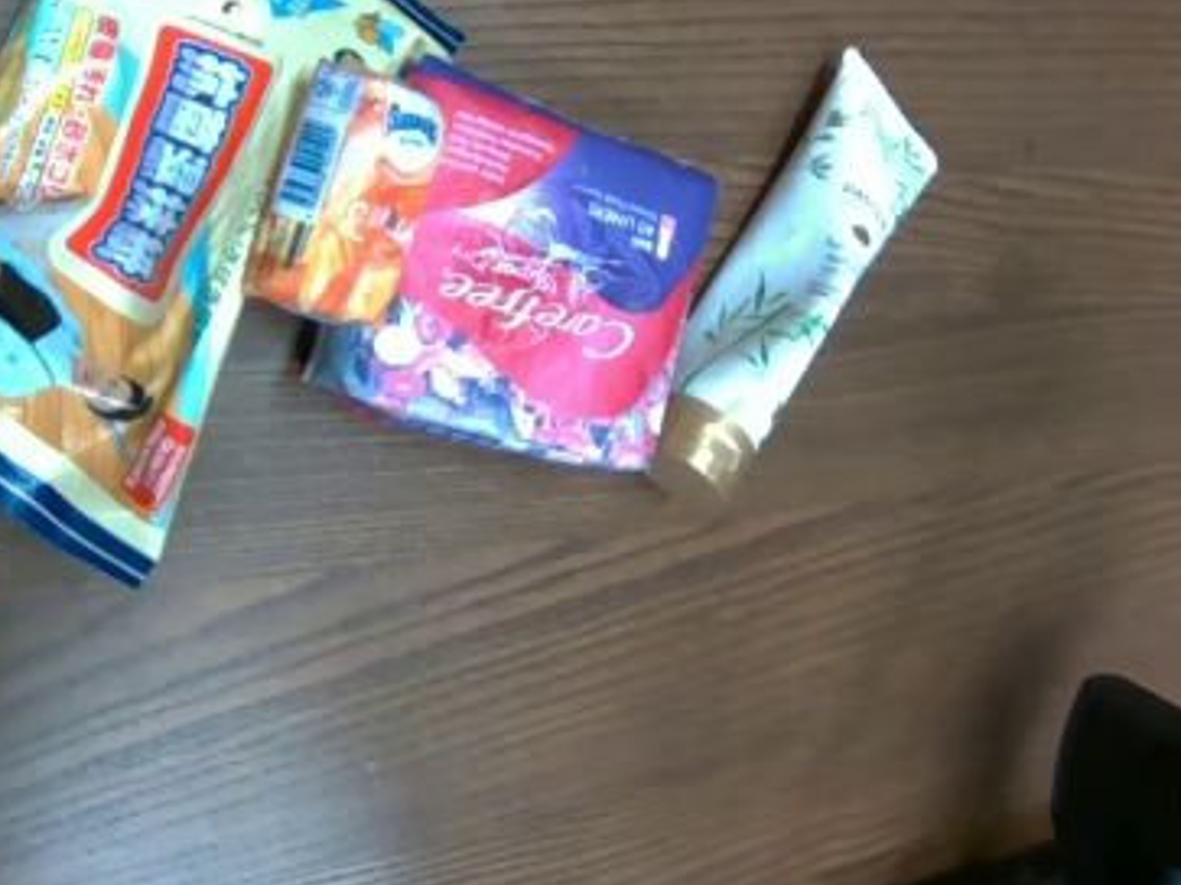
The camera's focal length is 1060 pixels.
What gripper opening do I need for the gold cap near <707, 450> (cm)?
3.5 centimetres
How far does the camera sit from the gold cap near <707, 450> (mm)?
416 millimetres
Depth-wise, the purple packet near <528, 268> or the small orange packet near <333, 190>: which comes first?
The small orange packet
